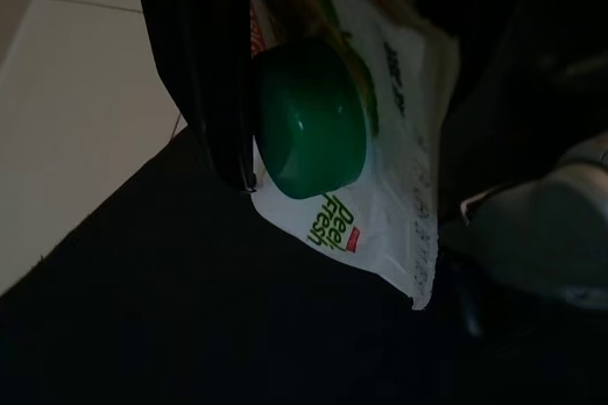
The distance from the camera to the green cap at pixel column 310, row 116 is 7.5 centimetres.
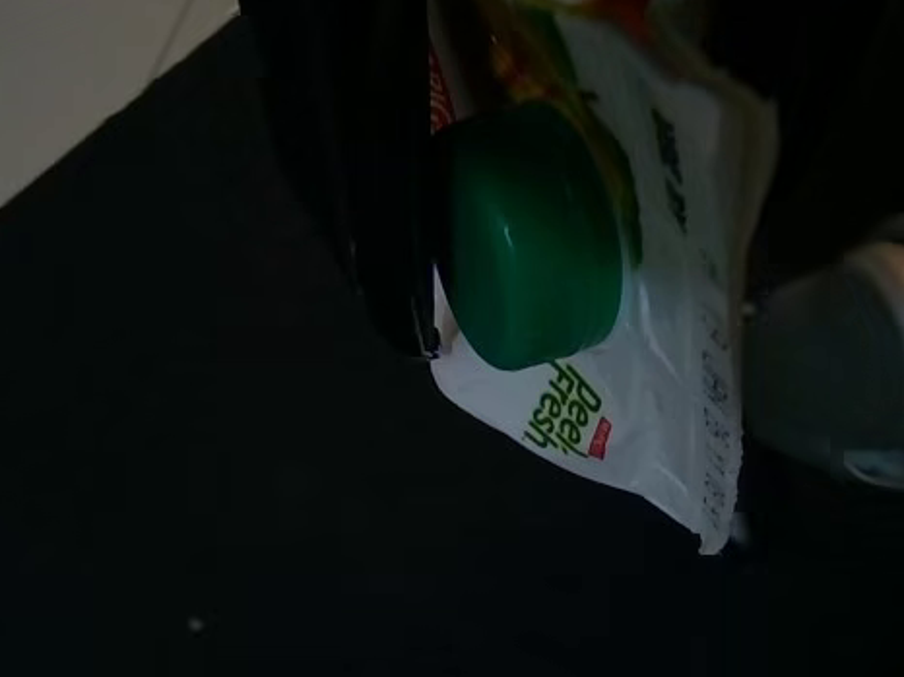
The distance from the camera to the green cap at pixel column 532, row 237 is 7.6 centimetres.
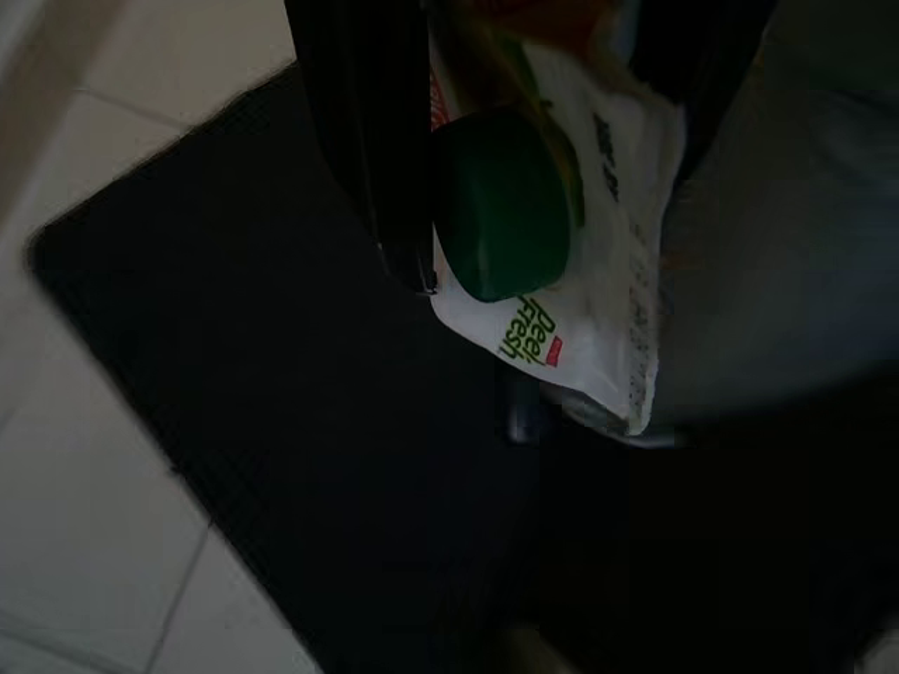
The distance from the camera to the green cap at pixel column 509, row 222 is 7.6 centimetres.
